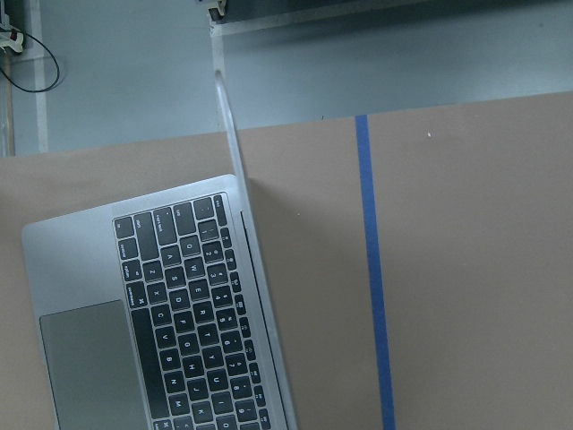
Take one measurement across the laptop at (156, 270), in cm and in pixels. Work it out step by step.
Real size: about 21.1 cm
Opposite edges: (31, 296), (259, 250)
Apparent size = sqrt((259 - 31)^2 + (296 - 250)^2) = 233 px
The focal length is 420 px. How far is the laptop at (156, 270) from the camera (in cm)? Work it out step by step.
Distance from the camera = focal length * real size / apparent size = 420 * 21.1 / 233 = 38.0 cm
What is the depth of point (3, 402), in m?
0.375
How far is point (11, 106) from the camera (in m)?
1.270
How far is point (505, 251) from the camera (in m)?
0.327
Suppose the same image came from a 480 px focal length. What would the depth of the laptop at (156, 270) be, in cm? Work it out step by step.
Distance from the camera = focal length * real size / apparent size = 480 * 21.1 / 233 = 43.5 cm
